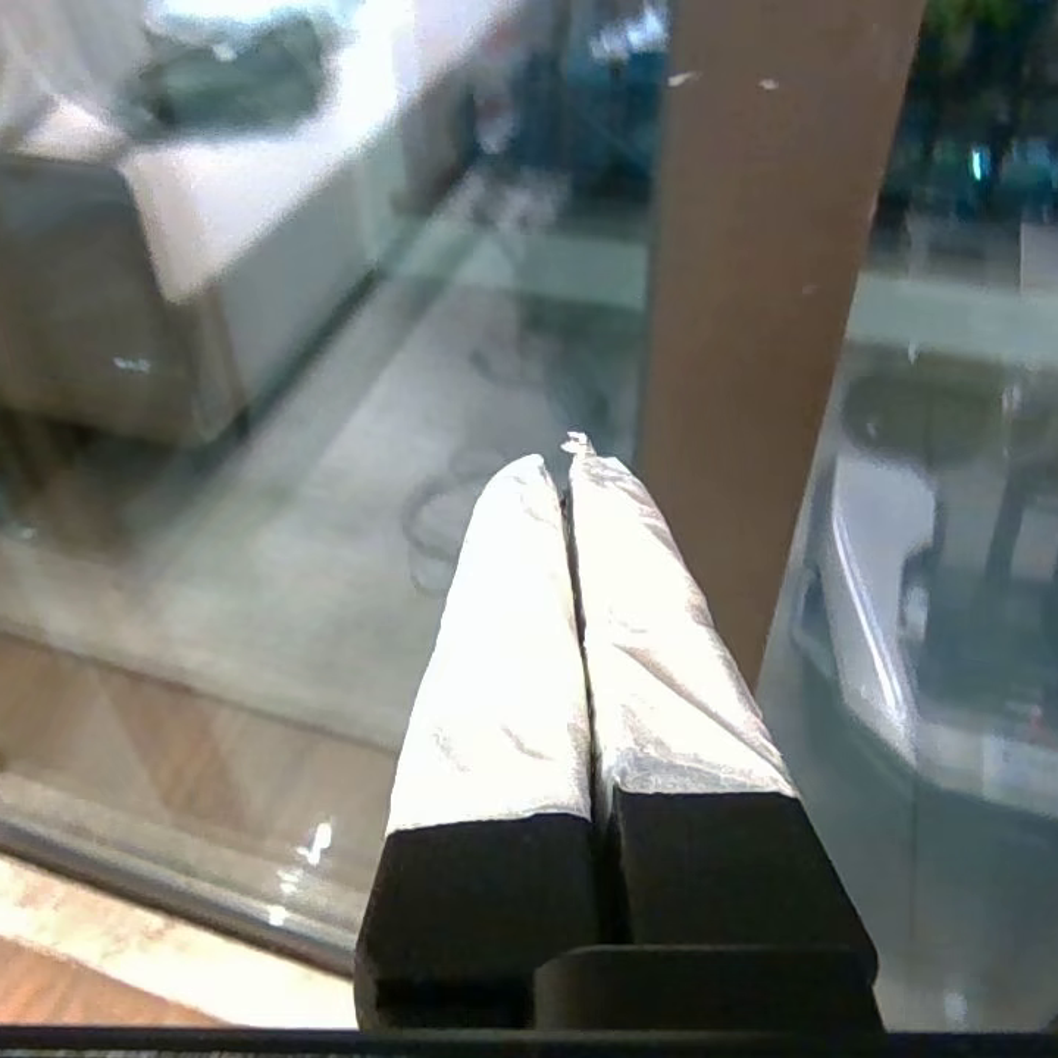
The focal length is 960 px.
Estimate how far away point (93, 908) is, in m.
1.222
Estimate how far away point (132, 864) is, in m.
1.231
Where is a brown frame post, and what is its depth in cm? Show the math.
Pixel: (754, 296)
Opposite edges: (649, 307), (842, 343)
Span in the image = √((842 − 649)² + (343 − 307)²) = 196 px
Real span ≈ 7.4 cm
Depth = focal length × real span / span in the image = 960 × 7.4 / 196 = 36.2 cm
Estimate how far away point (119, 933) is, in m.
1.199
